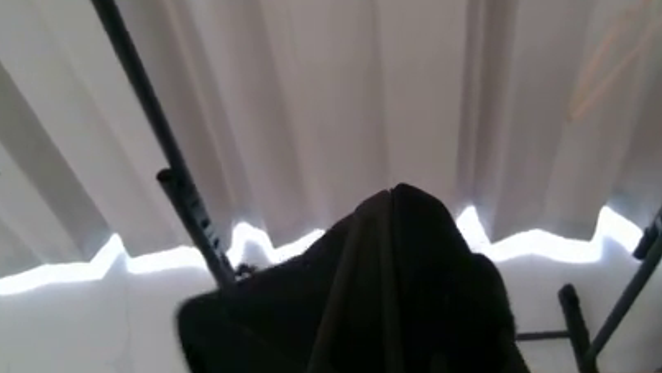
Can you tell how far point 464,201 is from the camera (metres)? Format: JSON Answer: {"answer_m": 1.37}
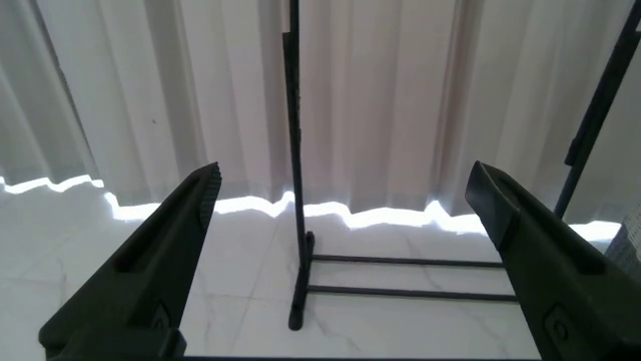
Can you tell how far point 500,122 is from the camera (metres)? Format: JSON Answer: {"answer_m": 1.15}
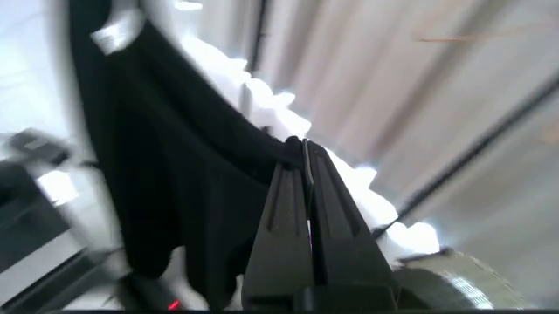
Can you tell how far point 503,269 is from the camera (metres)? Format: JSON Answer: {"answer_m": 1.10}
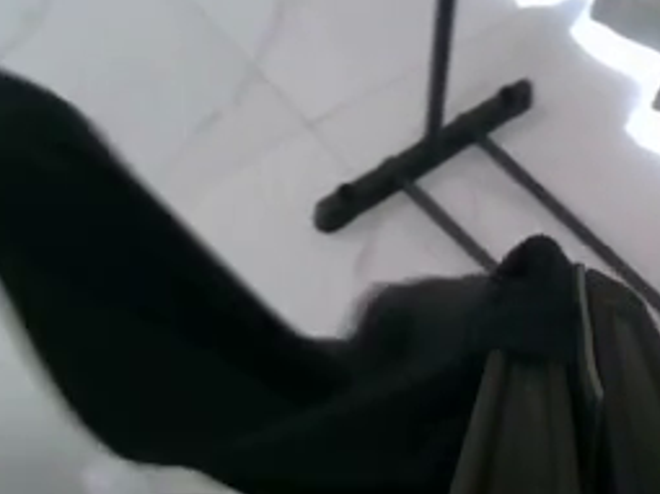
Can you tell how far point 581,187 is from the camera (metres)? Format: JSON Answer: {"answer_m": 1.20}
